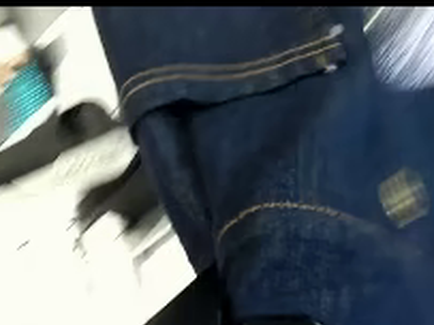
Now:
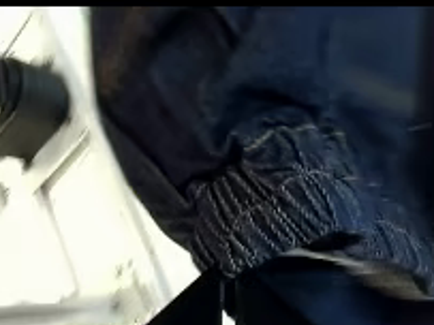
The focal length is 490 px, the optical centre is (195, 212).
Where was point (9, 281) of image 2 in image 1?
out of view
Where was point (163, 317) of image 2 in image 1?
on the gripper
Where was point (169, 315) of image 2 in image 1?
on the gripper
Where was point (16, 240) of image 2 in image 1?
[101, 306]
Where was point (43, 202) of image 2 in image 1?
[139, 267]
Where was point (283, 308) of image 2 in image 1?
on the gripper
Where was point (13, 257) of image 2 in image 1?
[96, 324]
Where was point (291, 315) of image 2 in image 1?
on the gripper
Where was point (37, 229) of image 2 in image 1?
[128, 296]
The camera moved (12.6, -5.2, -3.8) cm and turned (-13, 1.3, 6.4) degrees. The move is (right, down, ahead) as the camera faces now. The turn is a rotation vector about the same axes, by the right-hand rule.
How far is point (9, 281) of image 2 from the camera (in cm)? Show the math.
In image 1: out of view, so can't triangulate
Depth ≈ 71.9 cm
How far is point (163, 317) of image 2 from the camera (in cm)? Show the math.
In image 1: it moves with the camera, so can't triangulate
Depth ≈ 12.5 cm
